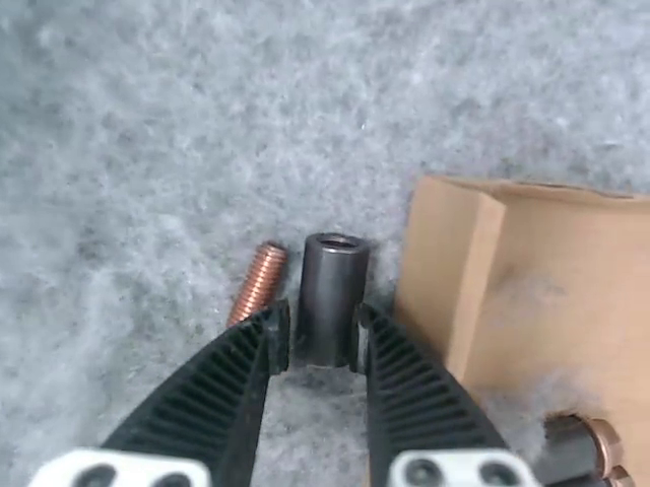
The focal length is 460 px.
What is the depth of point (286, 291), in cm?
13.6
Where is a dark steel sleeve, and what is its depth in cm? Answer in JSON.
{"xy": [330, 299], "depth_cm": 12.3}
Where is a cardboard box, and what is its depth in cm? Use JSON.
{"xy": [447, 274], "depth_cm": 11.0}
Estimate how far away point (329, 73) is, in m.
0.127
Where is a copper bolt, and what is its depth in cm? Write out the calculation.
Position in the image: (255, 284)
Edge pixels: (244, 281), (275, 294)
Size in the image = √((275 − 244)² + (294 − 281)²) = 34 px
Physical size ≈ 1.0 cm
Distance = focal length × physical size ÷ size in the image = 460 × 1.0 ÷ 34 = 13.5 cm
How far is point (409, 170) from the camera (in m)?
0.136
